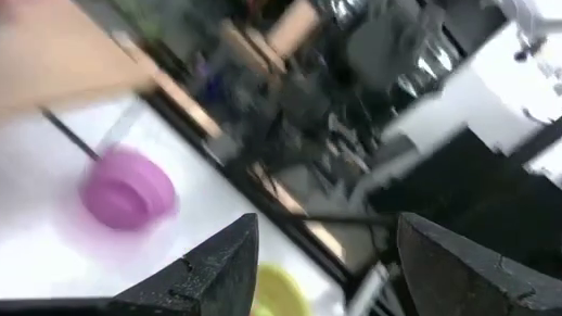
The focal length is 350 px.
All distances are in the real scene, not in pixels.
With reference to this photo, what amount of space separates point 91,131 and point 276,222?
1.365ft

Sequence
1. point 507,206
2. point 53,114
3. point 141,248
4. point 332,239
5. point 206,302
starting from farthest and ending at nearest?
point 507,206 > point 332,239 > point 53,114 > point 141,248 > point 206,302

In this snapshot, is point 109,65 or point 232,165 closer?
point 109,65

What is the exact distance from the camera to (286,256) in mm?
732

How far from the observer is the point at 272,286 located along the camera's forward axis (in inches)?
22.13

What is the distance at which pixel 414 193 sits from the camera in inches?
156.67

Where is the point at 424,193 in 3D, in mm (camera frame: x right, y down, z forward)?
(1667, 415, 3987)

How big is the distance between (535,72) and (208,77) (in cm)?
419.3

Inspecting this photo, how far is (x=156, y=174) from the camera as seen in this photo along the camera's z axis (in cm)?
51.8

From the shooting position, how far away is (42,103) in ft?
0.926

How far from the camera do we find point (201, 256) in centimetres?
7.5

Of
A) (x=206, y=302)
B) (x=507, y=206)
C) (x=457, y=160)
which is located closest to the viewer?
(x=206, y=302)

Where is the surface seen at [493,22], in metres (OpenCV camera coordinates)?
(2.694, -1.723, 4.364)

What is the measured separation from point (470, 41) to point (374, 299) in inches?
180.42

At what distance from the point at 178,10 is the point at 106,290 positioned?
3353 mm

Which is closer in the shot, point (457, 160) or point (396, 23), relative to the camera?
point (396, 23)

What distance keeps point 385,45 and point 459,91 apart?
481.0cm

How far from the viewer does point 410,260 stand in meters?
0.094

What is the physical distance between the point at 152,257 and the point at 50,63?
0.261m

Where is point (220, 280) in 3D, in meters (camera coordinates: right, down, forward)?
(-0.012, 0.024, 0.068)

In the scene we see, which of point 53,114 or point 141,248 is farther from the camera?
point 53,114

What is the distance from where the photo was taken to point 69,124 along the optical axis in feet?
1.714

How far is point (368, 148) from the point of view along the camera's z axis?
2798 millimetres
